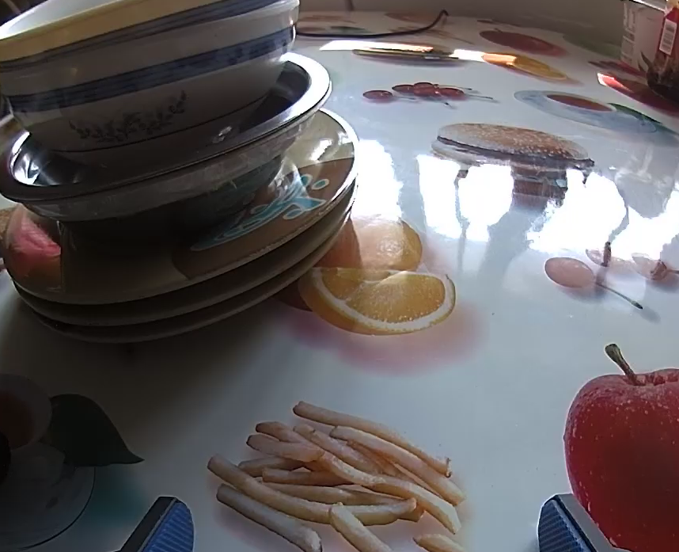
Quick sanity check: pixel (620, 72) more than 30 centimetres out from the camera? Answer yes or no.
Yes.
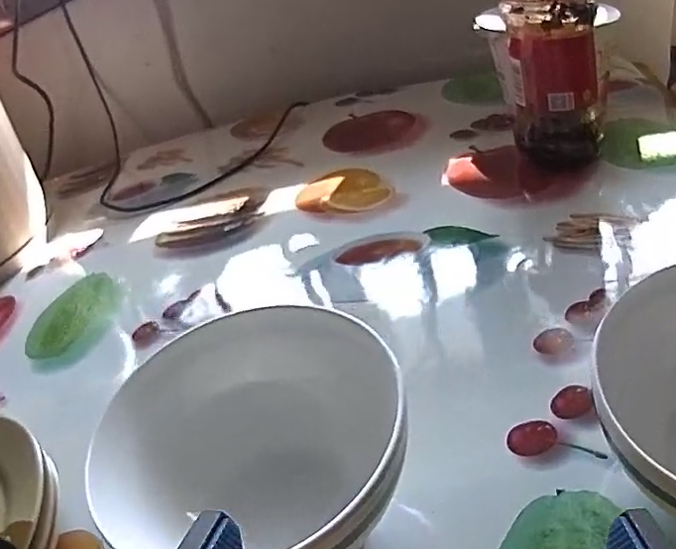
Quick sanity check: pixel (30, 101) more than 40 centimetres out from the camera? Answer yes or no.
Yes.
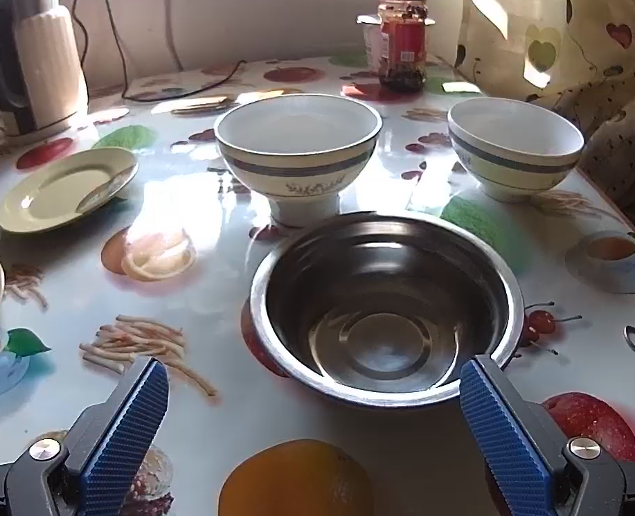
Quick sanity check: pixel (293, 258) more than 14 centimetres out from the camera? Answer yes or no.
Yes.
